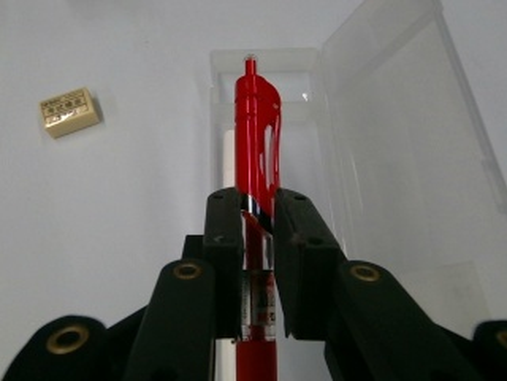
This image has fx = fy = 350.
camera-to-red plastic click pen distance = 0.096m
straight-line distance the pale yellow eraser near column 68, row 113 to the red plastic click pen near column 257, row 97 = 0.160m
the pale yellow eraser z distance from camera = 0.215m
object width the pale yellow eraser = 0.031m
